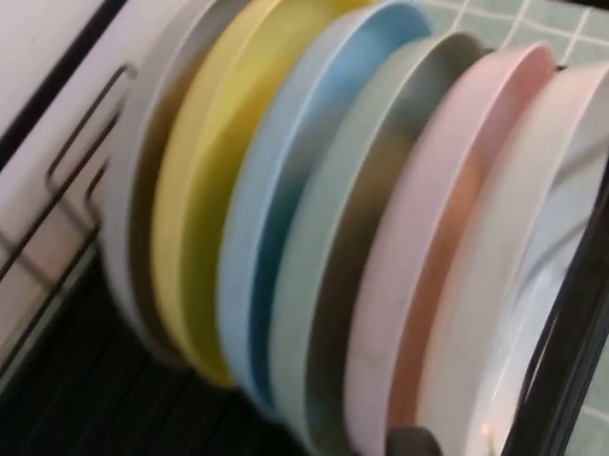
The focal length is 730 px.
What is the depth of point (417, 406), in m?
0.25
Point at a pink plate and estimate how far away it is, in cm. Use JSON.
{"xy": [450, 163], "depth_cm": 24.3}
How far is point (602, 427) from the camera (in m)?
0.38
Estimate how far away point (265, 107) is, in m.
0.30
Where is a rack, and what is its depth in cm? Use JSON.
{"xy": [134, 421], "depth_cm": 44.6}
